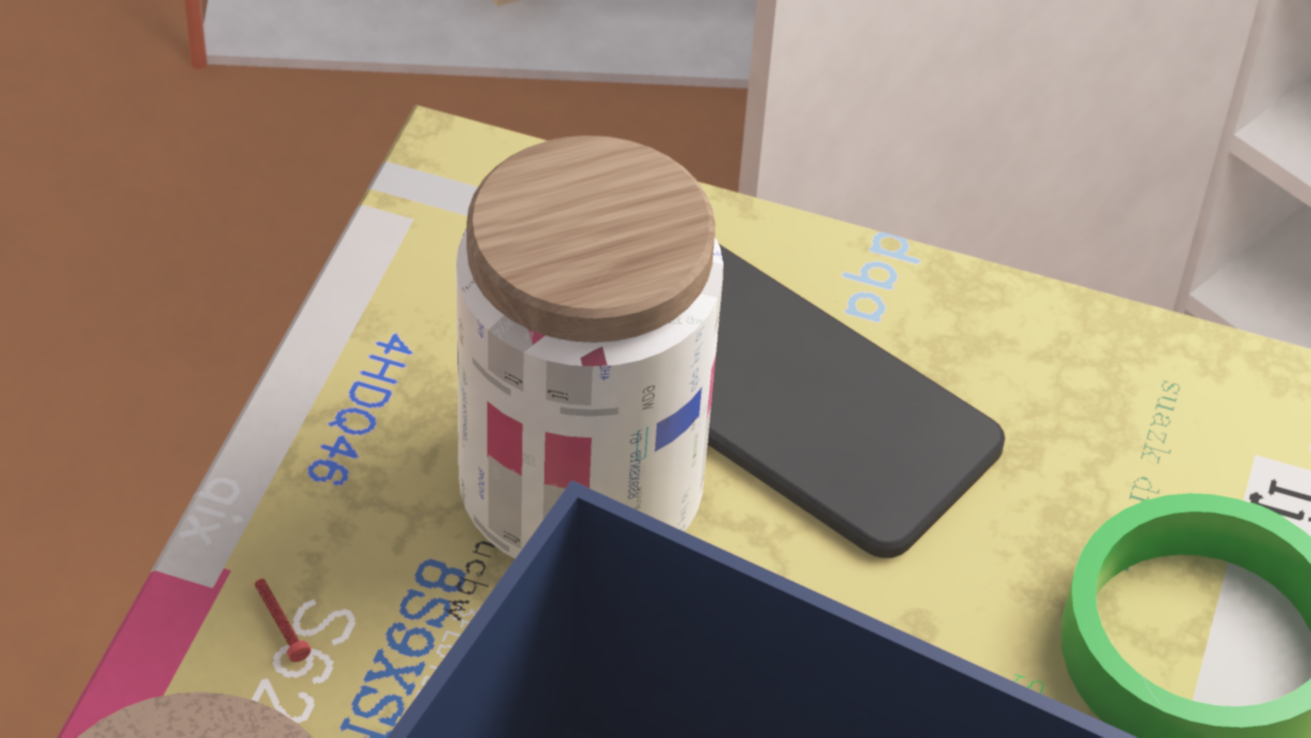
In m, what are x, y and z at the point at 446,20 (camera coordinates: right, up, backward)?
(-0.176, 0.293, -2.393)

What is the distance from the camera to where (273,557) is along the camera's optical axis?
0.932 m

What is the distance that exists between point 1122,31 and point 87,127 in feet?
3.140

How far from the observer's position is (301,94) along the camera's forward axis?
2343 mm

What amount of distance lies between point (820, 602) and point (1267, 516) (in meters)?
0.215

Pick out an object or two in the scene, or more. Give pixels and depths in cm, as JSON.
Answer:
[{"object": "phone", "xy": [838, 418], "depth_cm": 97.0}]

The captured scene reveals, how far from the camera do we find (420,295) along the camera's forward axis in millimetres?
1009

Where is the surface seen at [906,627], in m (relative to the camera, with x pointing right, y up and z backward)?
(0.082, -0.084, -0.925)

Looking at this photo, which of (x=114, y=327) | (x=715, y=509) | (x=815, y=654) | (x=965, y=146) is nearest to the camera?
(x=815, y=654)

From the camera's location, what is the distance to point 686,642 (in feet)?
2.709

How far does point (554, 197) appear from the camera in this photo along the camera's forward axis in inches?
33.92

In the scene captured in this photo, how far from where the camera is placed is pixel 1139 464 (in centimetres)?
97.3

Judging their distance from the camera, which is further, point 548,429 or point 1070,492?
point 1070,492

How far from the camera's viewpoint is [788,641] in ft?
2.623

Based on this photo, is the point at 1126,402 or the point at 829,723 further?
the point at 1126,402

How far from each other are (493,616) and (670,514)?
0.154 m

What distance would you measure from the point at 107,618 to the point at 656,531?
126.8 cm

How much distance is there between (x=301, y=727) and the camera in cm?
88.5
